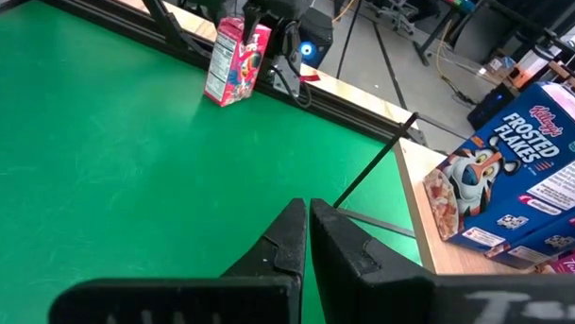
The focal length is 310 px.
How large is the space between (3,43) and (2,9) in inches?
3.27

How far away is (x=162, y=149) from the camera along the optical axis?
0.384 m

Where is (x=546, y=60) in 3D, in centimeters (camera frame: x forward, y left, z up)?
(365.4, -308.2, 120.4)

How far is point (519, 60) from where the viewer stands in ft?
13.588

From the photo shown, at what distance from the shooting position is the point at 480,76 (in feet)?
15.177

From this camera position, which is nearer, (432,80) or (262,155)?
(262,155)

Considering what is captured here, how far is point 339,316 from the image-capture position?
7.1cm

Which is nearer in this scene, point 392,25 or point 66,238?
point 66,238

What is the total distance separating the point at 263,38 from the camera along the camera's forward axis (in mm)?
453

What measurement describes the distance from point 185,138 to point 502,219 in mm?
358

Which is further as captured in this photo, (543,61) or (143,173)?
(543,61)

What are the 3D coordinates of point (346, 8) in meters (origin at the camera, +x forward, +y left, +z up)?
(3.862, -0.749, 1.941)

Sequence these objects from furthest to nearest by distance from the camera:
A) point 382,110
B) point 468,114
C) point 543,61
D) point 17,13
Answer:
point 543,61, point 468,114, point 382,110, point 17,13

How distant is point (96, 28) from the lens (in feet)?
1.605

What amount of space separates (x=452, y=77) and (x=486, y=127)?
453.4cm

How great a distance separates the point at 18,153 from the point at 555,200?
1.527 ft

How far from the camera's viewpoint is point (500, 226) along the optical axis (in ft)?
0.752

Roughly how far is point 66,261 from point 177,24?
0.391 metres

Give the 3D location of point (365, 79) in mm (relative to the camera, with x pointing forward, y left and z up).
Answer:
(2983, -758, 798)

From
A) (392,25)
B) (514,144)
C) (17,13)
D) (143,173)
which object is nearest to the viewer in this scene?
(514,144)

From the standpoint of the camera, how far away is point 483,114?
327.1cm

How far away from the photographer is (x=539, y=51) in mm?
3757

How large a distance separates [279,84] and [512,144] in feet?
1.326
